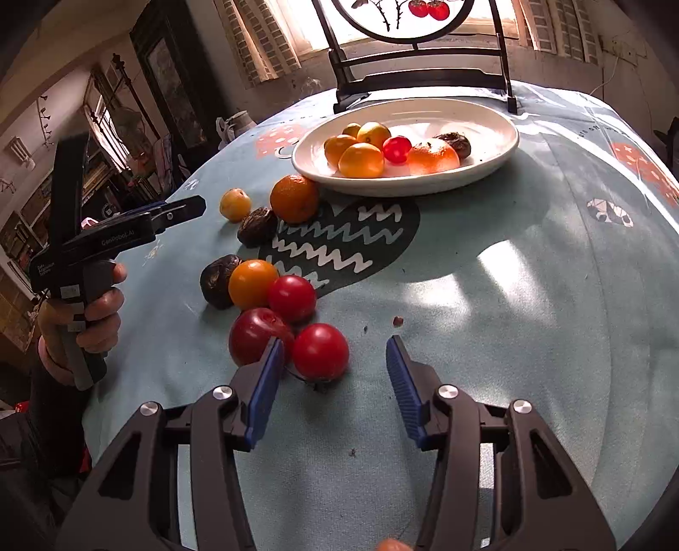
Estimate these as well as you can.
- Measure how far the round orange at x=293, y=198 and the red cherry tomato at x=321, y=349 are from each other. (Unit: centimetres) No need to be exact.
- ~14 cm.
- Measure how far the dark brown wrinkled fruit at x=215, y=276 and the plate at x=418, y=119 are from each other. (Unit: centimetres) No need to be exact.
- ~33 cm.
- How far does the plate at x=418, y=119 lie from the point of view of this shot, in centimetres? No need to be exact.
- ~31 cm.
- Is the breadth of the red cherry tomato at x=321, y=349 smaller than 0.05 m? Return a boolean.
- True
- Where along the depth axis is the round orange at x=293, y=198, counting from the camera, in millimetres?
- ~219 mm.
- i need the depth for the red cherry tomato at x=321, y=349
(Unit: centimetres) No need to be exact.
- ~12 cm.
